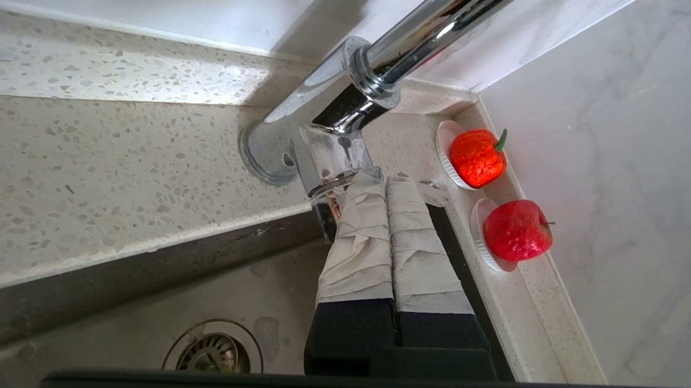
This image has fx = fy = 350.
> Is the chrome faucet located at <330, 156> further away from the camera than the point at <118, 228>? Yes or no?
Yes.
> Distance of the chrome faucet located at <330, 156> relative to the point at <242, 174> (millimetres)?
Approximately 64 mm.
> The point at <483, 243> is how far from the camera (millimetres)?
Approximately 438 mm.
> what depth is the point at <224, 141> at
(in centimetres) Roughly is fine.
Approximately 24 cm.
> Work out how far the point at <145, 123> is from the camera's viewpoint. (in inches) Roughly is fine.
Approximately 8 in.
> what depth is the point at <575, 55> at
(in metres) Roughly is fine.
Approximately 0.44 m.
